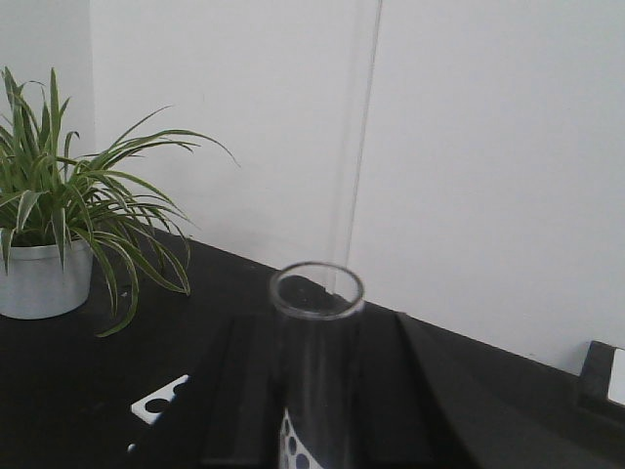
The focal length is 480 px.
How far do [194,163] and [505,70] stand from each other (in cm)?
66.4

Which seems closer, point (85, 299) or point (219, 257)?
point (85, 299)

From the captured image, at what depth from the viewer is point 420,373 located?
87 millimetres

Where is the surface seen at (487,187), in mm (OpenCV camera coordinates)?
(279, -50, 771)

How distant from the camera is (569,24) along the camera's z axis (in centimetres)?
67.3

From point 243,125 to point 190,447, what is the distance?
95.5cm

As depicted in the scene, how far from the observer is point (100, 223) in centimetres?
77.6

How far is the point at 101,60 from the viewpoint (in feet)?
3.835

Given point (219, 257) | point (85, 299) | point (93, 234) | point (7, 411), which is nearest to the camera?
point (7, 411)

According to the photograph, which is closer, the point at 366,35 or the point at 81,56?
the point at 366,35

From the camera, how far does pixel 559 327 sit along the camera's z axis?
2.507ft

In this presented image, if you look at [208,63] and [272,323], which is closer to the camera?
[272,323]

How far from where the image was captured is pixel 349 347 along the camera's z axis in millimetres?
92

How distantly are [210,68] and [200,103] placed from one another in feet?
0.251

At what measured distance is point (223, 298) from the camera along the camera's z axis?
0.883 meters

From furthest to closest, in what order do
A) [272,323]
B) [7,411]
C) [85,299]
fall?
1. [85,299]
2. [7,411]
3. [272,323]

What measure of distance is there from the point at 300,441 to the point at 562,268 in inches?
29.60

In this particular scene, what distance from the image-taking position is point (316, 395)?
91 millimetres

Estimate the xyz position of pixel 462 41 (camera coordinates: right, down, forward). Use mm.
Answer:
(230, -271, 747)

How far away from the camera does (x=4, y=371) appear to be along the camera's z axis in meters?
0.632

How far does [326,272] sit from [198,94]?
100.1 cm

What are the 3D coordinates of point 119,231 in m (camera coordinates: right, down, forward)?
(-0.321, 0.021, 0.810)

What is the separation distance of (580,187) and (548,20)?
0.791 ft
